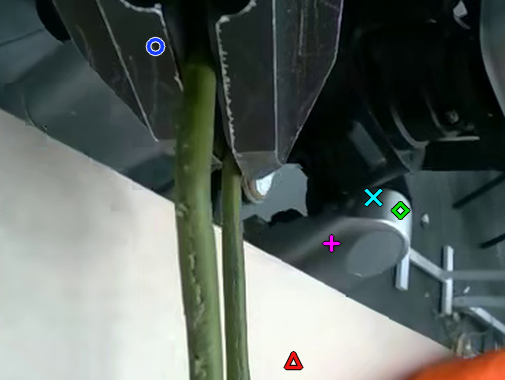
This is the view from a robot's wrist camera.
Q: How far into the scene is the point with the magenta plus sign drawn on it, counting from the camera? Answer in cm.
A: 45.6
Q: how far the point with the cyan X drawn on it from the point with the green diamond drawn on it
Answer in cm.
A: 2.8
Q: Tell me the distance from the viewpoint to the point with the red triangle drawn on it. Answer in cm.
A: 16.4
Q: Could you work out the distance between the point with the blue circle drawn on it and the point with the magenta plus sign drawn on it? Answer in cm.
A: 40.7
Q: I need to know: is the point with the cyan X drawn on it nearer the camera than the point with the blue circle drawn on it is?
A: no
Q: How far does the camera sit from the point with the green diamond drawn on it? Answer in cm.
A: 45.3
